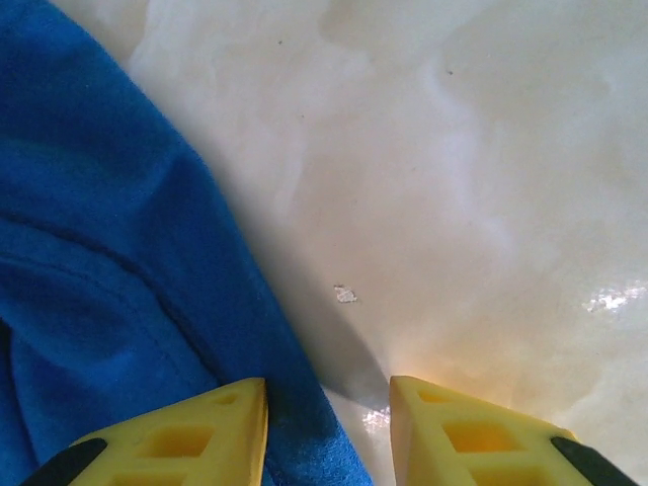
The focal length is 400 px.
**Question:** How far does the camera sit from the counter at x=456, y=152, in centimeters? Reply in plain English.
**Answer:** Depth: 7.8 centimeters.

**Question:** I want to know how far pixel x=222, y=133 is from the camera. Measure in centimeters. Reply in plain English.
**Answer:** Pixel x=222, y=133 sits about 9.0 centimeters away.

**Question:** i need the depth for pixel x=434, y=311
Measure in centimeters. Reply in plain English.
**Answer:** It's 8.6 centimeters away.

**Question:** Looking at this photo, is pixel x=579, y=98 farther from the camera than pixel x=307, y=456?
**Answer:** No.

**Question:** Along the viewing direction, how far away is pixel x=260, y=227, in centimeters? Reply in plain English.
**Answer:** Its depth is about 9.2 centimeters.

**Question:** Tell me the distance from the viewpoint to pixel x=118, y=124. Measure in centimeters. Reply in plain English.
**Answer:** Roughly 9.0 centimeters from the viewpoint.

